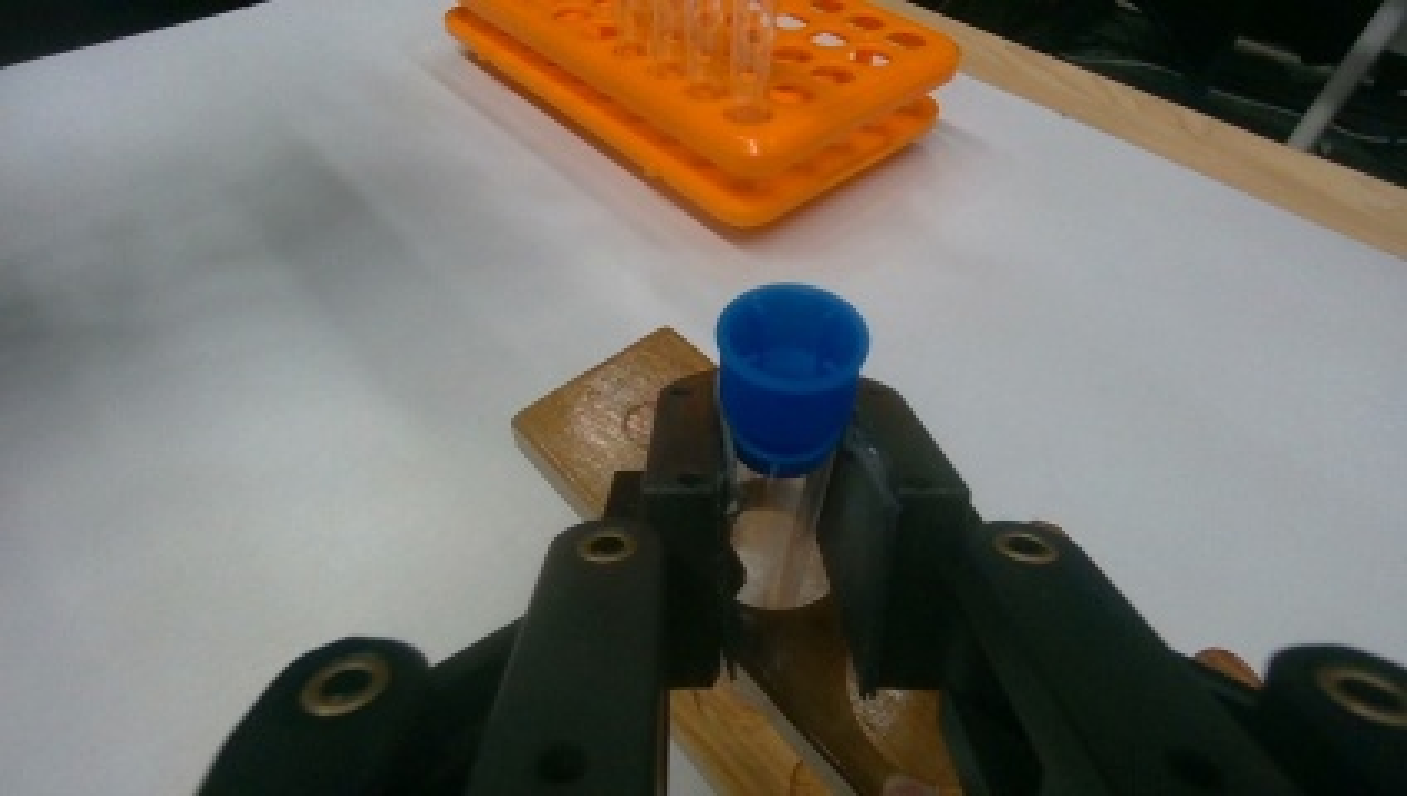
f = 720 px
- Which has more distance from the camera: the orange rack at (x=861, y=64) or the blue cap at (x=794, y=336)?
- The orange rack
